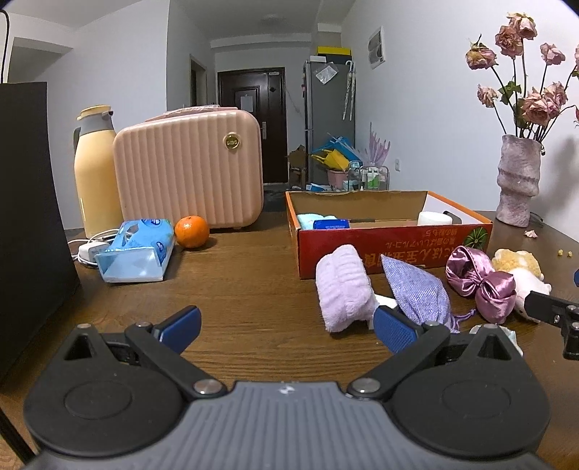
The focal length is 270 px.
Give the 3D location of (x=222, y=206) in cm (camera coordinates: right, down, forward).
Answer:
(-12.7, -6.7, 50.8)

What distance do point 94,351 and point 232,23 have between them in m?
4.434

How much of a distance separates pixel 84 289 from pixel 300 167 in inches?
164.71

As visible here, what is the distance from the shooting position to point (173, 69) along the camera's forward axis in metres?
2.290

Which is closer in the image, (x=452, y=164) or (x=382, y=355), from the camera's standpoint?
(x=382, y=355)

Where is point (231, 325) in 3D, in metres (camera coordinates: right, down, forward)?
(-0.060, 0.090, 0.278)

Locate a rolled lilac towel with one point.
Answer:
[344,286]

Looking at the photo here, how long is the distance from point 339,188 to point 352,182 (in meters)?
0.416

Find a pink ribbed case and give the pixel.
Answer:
[188, 174]

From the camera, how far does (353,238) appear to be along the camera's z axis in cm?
33.9

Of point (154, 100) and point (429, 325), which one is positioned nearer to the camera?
point (429, 325)

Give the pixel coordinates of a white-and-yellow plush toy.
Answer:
[521, 271]

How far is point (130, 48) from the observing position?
6.375ft

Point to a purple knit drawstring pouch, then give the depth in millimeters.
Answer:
[420,293], 242 millimeters

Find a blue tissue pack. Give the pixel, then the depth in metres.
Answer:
(134, 250), 0.335 metres

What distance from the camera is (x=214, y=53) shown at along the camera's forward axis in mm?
3817

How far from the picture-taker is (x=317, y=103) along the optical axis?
275.9 centimetres

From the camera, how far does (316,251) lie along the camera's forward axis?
345mm

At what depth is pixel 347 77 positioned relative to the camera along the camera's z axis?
2624 mm

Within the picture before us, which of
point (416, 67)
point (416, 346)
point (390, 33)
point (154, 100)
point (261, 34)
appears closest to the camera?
point (416, 346)

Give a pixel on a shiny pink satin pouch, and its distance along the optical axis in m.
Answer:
(478, 282), 0.274 m

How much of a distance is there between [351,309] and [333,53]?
333.5 cm

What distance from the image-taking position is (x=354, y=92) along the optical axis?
268.3 cm
